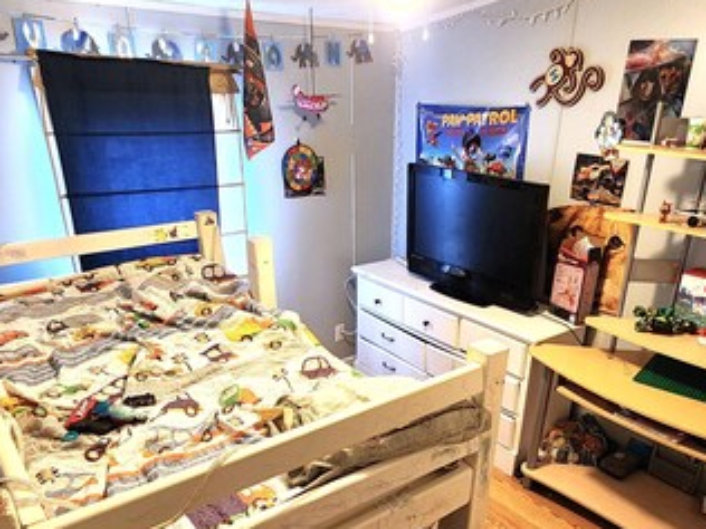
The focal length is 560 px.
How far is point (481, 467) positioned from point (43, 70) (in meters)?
2.63

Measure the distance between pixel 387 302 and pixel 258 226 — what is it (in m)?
0.92

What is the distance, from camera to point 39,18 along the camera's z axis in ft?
9.59

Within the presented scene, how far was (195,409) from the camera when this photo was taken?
170cm

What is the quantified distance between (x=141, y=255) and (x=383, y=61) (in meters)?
1.88

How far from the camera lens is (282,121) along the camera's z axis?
3578 millimetres

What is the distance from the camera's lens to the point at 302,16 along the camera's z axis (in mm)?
3504

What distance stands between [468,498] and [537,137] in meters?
2.02

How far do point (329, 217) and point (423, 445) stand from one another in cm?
258

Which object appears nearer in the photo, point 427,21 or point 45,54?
point 45,54

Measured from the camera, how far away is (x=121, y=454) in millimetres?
1500

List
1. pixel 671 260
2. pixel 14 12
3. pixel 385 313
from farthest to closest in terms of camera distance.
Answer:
pixel 385 313
pixel 14 12
pixel 671 260

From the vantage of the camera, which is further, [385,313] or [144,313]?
[385,313]

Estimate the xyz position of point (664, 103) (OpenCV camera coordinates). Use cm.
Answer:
(128, -63, 234)

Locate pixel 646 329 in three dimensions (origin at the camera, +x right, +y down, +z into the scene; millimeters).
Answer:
(1214, 274, 2190)

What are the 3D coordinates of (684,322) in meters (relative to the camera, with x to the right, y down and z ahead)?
(1.38, 0.25, 2.19)

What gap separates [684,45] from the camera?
230 centimetres

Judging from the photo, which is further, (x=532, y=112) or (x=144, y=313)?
(x=532, y=112)

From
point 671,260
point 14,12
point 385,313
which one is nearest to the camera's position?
point 671,260

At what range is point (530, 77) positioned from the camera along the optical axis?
2955 millimetres

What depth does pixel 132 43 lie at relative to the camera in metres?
3.13

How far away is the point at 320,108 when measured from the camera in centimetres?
365

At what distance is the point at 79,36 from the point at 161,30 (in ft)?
1.26
